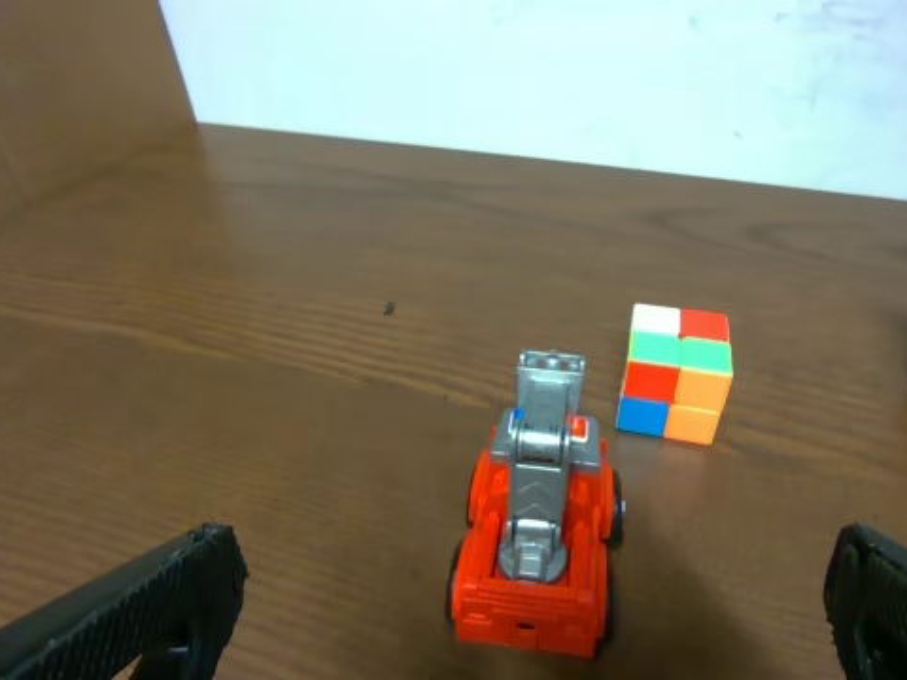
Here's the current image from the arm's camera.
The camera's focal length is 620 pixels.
For the fingertips to be even with the red toy truck at (539, 529), the arm must advance 9.1 cm.
The lateral move that lines the hand up with the colour cube at (675, 374) is 7.2 cm right.
The lateral move that lines the hand up with the red toy truck at (539, 529) is 0.6 cm right.
The image puts the colour cube at (675, 374) at a depth of 29.4 cm.
